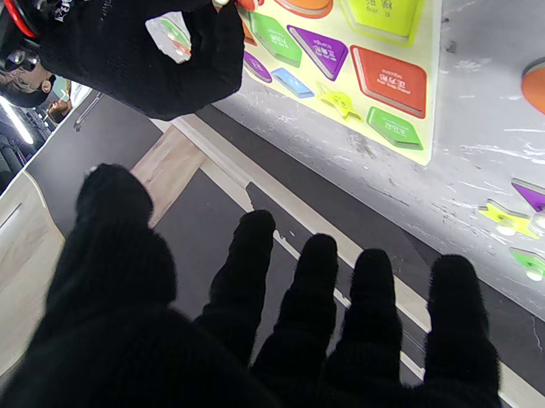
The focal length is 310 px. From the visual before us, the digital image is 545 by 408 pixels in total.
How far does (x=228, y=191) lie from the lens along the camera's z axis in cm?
72.3

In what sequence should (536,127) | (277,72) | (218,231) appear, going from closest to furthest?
(536,127)
(277,72)
(218,231)

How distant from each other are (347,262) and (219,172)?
36.2 centimetres

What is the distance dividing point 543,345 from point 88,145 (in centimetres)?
115.9

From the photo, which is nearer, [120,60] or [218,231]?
[120,60]

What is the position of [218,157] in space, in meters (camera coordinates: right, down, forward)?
(-0.133, -0.116, 0.757)

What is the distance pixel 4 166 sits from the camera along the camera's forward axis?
106.71 inches

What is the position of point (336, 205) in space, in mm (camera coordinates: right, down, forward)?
(123, 2, 610)

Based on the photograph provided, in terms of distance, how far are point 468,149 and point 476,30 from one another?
0.288ft

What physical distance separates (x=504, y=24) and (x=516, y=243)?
8.21 inches

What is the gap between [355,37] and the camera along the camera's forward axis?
0.17 m

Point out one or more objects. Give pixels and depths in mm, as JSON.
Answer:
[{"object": "board", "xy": [430, 130], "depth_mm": 206}]

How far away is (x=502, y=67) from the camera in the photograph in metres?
0.13

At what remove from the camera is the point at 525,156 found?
16.9cm

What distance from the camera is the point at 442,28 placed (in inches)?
5.31

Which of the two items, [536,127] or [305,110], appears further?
[305,110]

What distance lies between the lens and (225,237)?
69.7 centimetres

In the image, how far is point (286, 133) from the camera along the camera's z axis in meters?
0.42
